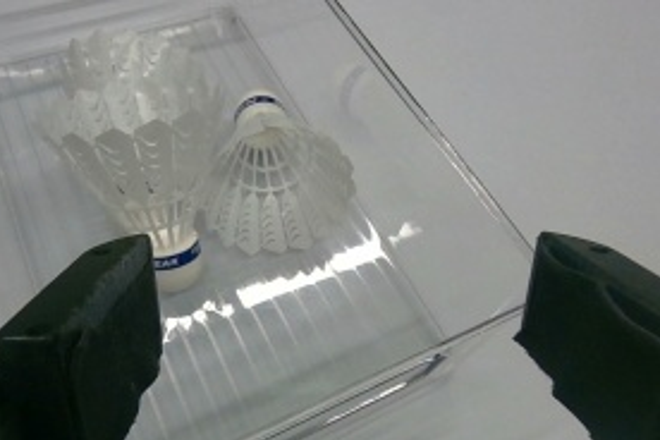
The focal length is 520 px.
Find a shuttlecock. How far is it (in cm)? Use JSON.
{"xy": [276, 209], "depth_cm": 24.4}
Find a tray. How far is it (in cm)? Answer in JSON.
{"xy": [312, 331], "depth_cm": 22.4}
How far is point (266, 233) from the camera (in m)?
0.24
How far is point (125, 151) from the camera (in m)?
0.16
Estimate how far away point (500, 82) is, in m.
0.31
